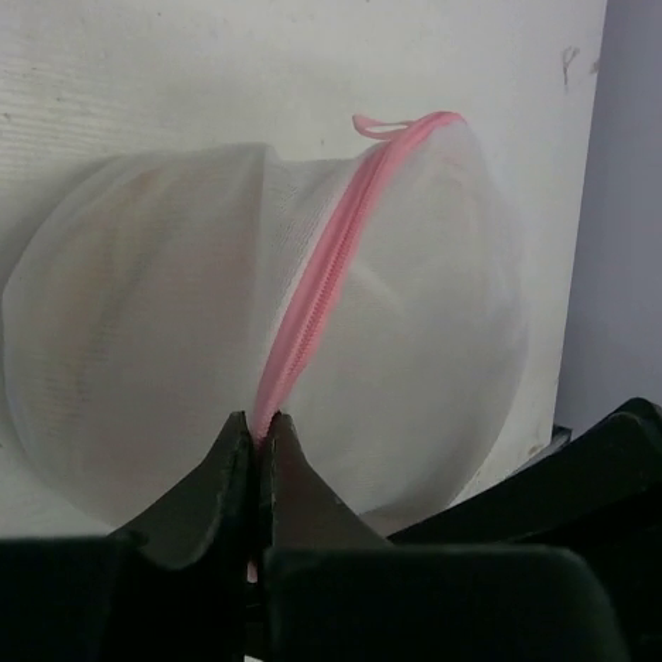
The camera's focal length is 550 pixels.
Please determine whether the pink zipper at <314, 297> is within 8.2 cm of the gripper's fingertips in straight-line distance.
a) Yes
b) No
a) Yes
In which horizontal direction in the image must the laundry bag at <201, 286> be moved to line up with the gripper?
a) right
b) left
a) right
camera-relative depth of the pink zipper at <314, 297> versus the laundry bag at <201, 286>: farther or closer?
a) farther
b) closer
b) closer
